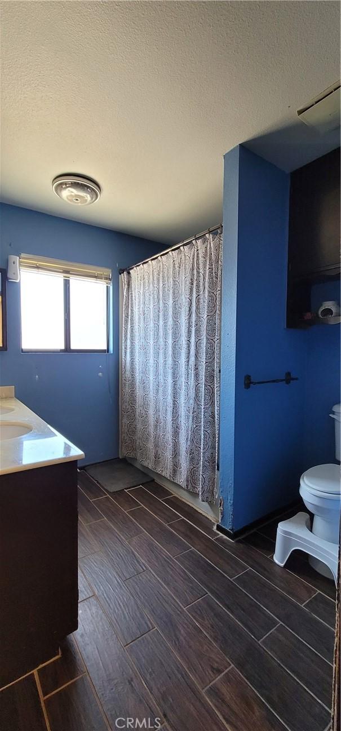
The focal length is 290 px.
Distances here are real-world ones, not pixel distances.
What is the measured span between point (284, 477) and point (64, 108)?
8.62 feet

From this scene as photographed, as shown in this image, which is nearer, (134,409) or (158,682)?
(158,682)

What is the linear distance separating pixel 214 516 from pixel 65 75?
260 cm

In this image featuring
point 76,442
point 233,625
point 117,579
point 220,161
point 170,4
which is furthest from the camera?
point 76,442

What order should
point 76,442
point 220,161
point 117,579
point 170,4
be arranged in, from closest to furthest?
1. point 170,4
2. point 117,579
3. point 220,161
4. point 76,442

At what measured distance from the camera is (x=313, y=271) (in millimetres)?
1938

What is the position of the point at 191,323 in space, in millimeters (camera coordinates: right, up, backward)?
(158, 320, -2166)

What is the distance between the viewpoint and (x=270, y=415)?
6.57 feet

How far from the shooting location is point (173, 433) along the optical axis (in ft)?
7.82

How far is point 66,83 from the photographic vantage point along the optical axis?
129 cm

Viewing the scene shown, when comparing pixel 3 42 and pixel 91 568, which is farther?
pixel 91 568

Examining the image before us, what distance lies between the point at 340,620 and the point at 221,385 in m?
1.33

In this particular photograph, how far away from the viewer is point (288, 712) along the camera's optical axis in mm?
951

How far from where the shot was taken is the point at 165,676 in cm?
104

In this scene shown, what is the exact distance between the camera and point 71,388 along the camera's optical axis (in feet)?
9.14

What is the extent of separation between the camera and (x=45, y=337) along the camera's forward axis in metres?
2.67

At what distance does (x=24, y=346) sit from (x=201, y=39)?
231 centimetres

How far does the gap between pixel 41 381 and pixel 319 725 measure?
257 cm

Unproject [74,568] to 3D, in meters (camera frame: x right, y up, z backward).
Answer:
(-0.39, -0.83, -1.17)

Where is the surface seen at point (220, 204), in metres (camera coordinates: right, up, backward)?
(0.42, 1.35, -2.40)

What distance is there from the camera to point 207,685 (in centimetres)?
101

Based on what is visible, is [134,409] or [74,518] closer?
[74,518]

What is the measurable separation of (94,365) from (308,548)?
2283mm
